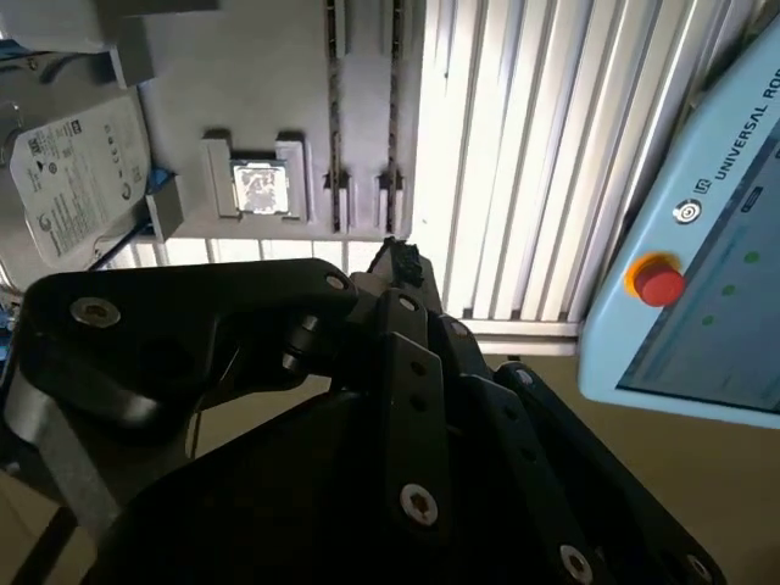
- How wide is the red button from the gripper's point of view? (Unit: centimeters) Reply in plain English.
- The red button is roughly 3.1 cm across.
- How far is the grey parts tray from where the picture was taken? (Unit: centimeters) Reply in plain English.
- Relative to the camera, the grey parts tray sits at a depth of 28.6 cm.
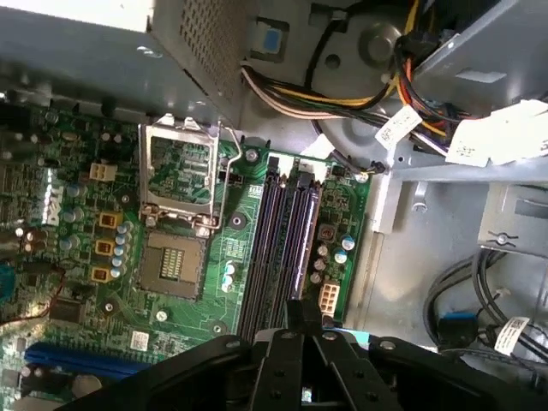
- How wide is the processor socket from the gripper's point of view? (Unit: centimeters) Reply in plain English.
- The processor socket is roughly 4.0 cm across.
- How far is the ram from where the picture was taken? (Unit: centimeters) Reply in plain English.
- Relative to the camera, the ram sits at a depth of 21.7 cm.
